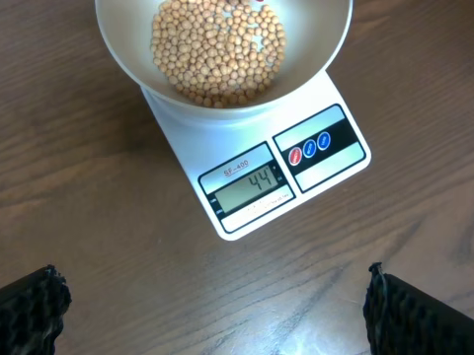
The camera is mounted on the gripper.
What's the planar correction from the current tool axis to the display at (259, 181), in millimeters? right by 34 / down by 50
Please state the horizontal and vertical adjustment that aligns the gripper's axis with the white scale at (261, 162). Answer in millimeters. right by 36 / down by 36
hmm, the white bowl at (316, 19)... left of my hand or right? right
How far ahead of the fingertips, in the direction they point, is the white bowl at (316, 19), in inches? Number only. 7.6
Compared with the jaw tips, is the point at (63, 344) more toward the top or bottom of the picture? bottom
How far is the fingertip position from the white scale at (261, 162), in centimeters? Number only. 18.8
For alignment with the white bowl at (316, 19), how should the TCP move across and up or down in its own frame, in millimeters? right by 72 / up by 74
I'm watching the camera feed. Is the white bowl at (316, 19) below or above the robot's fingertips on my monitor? above
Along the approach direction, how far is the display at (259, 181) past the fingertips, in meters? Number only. 0.172
